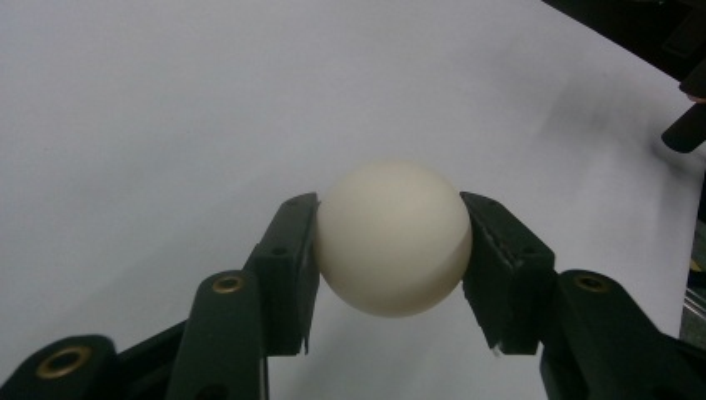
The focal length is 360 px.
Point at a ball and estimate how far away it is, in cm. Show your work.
Position in the image: (393, 237)
Endpoints: (315, 239), (470, 239)
Span in pixels = 470 − 315 = 155 px
Real span ≈ 3.3 cm
Distance from the camera = focal length × real span / span in pixels = 360 × 3.3 / 155 = 7.7 cm
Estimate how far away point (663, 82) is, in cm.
38.6
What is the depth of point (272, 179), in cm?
19.3
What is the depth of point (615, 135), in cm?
30.4
